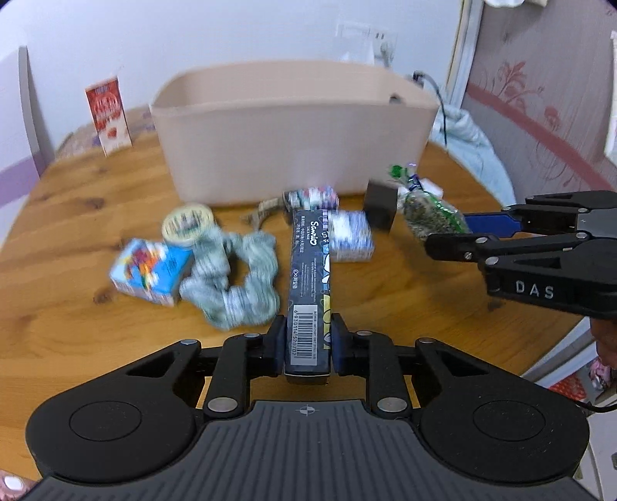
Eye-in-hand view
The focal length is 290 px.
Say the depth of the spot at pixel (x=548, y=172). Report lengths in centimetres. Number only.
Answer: 51.2
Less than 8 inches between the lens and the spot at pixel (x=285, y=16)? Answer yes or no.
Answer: no
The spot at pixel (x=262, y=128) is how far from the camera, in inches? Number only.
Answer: 8.7
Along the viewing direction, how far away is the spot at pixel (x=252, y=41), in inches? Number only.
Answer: 20.9
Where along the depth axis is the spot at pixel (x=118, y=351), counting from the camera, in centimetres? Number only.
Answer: 18.1
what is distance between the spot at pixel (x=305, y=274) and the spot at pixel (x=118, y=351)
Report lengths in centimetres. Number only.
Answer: 16.5
